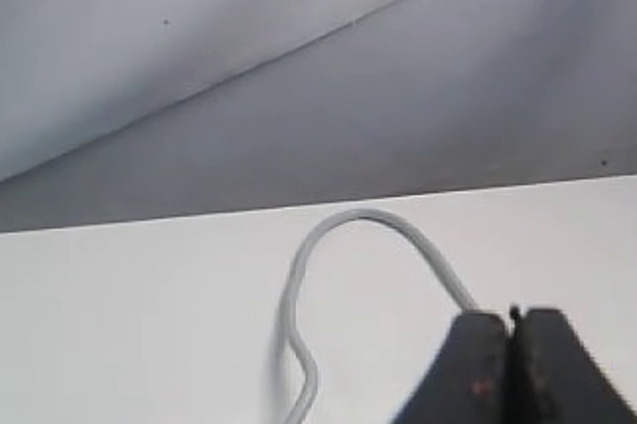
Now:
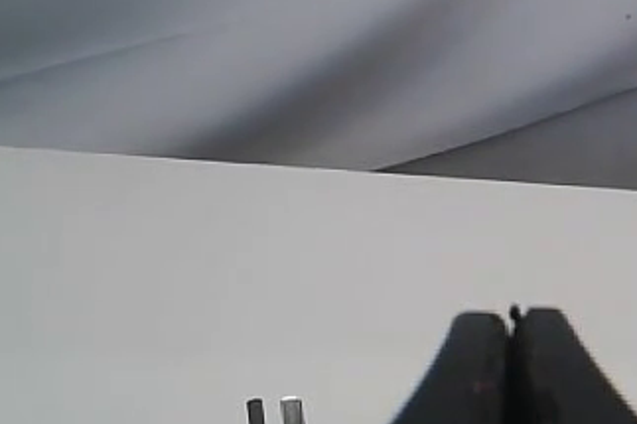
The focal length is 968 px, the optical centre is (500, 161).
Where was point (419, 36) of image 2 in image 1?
out of view
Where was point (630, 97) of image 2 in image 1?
[183, 109]
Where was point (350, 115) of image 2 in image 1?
out of view
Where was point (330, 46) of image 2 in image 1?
out of view
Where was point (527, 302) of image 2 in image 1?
[47, 381]
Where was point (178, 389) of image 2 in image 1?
out of view
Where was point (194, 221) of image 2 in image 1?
out of view
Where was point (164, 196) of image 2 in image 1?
out of view
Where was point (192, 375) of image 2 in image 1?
out of view
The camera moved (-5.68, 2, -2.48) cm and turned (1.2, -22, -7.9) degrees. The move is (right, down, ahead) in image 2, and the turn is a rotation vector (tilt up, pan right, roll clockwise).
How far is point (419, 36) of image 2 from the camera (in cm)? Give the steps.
Same point in image 1: out of view, so can't triangulate
Depth ≈ 92.0 cm
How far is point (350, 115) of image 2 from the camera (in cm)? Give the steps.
Same point in image 1: out of view, so can't triangulate
Depth ≈ 94.3 cm
